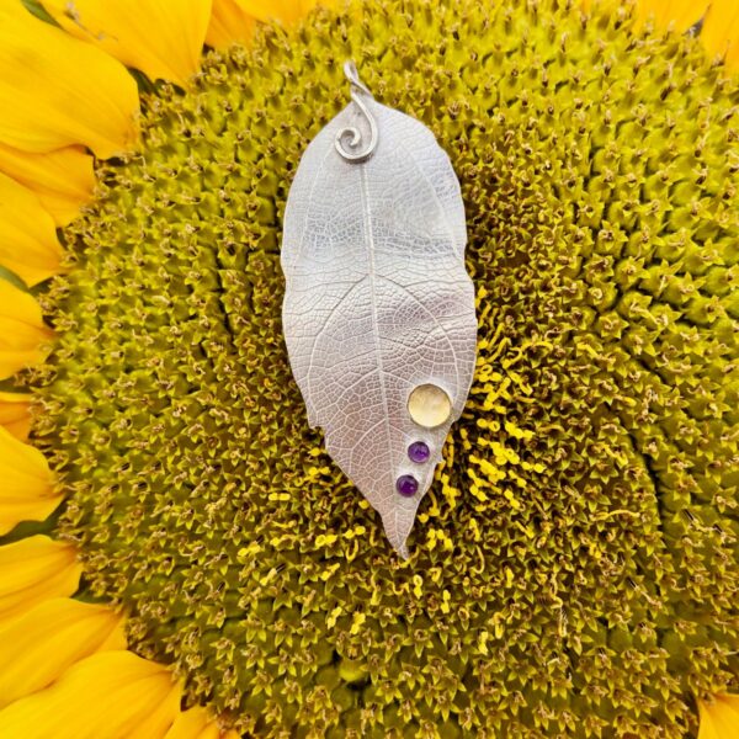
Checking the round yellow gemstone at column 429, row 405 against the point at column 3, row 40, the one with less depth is the round yellow gemstone at column 429, row 405.
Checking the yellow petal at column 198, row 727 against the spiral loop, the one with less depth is the spiral loop.
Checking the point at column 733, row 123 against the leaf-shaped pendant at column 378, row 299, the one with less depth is the leaf-shaped pendant at column 378, row 299.
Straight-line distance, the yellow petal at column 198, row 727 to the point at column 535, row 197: 10 cm.
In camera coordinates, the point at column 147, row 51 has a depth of 20 cm.
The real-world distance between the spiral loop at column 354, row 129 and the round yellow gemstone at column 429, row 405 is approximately 4 cm.
